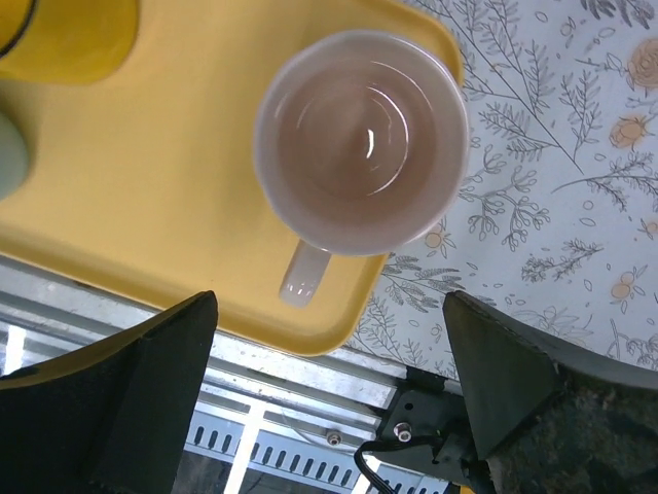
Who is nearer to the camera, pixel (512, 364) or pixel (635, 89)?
Pixel (512, 364).
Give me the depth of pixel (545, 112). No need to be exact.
Approximately 242 mm.
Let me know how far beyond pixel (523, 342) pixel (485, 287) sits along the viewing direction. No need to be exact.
Approximately 182 mm.
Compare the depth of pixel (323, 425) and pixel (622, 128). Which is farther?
Pixel (323, 425).
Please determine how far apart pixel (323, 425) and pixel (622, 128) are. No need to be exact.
Approximately 287 mm.
